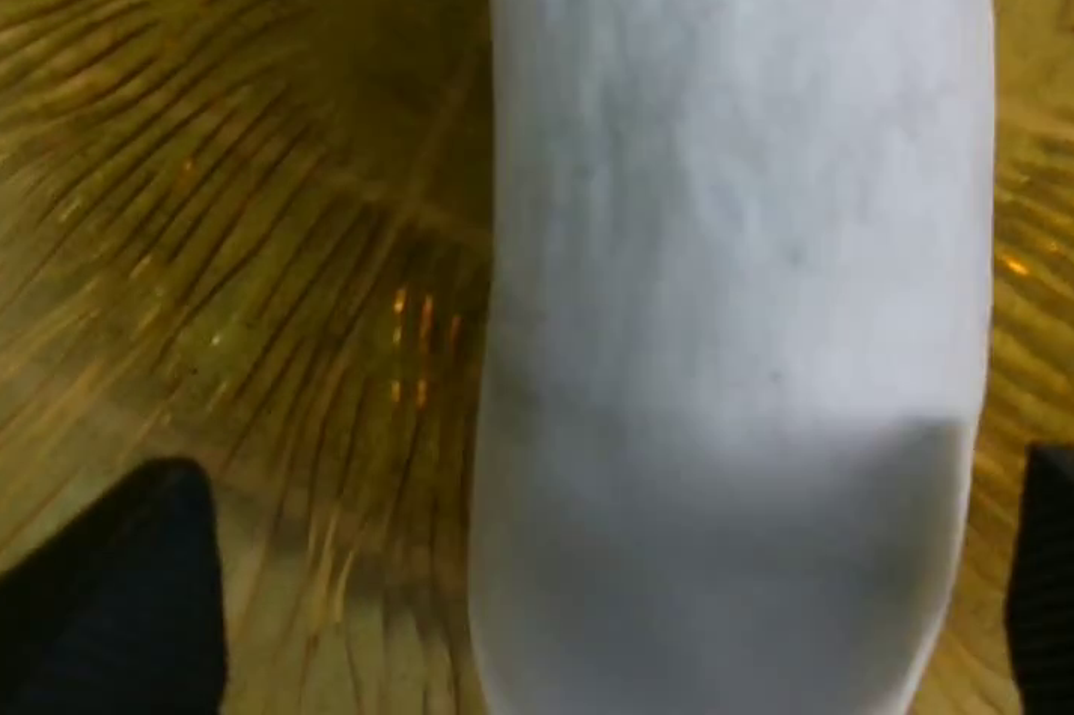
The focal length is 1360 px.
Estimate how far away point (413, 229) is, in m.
0.174
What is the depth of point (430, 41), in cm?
17.7
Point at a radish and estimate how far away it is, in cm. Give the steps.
Location: (732, 142)
Opposite edges: (496, 168), (993, 183)
Size in the image = sqrt((993 - 496)^2 + (183 - 168)^2) = 497 px
True size ≈ 4.8 cm
Distance = focal length * true size / size in the image = 1360 * 4.8 / 497 = 13.1 cm
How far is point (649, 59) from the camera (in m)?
0.126
